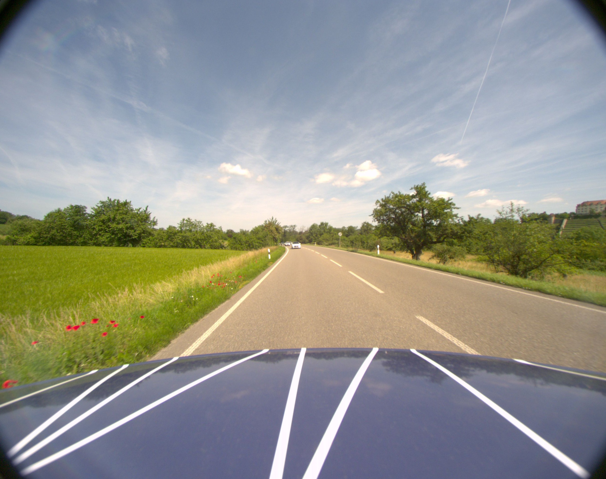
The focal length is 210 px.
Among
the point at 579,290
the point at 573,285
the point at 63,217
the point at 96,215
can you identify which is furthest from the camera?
the point at 96,215

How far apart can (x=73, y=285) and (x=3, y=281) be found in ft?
11.2

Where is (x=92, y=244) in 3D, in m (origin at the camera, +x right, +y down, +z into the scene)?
(-37.55, 0.54, 37.80)

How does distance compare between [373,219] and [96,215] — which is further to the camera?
[96,215]

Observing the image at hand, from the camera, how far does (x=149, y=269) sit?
1519 cm

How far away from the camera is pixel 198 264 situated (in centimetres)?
1855

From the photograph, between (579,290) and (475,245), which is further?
(475,245)

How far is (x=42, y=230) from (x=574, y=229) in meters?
145

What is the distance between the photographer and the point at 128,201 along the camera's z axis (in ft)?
131

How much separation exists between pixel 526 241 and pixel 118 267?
2633 cm

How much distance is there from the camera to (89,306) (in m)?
7.74

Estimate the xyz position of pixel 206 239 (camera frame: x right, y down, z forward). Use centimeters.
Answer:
(-2123, -43, 4629)

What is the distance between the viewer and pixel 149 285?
10985 mm

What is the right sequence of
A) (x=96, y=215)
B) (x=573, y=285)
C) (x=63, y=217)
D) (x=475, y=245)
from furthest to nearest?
(x=475, y=245), (x=96, y=215), (x=63, y=217), (x=573, y=285)

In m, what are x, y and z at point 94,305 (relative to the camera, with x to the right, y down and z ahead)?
(-7.69, 2.32, 7.80)

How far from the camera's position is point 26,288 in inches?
381

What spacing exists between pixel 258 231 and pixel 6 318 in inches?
1885

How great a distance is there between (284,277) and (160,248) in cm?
3792

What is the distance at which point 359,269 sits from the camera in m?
11.3

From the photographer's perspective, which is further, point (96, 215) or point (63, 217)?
point (96, 215)

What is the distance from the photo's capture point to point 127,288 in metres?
10.3

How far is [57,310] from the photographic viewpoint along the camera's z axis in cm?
709

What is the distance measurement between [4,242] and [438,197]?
201ft
